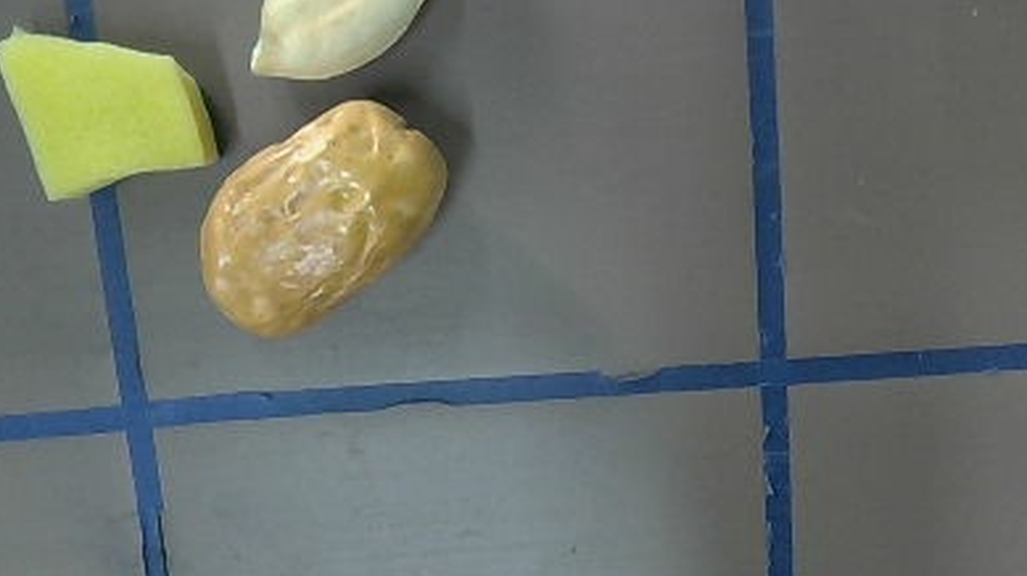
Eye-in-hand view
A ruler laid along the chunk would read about 9.1 cm.
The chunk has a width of 5.4 cm.
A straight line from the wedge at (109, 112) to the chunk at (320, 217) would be 8.6 cm long.
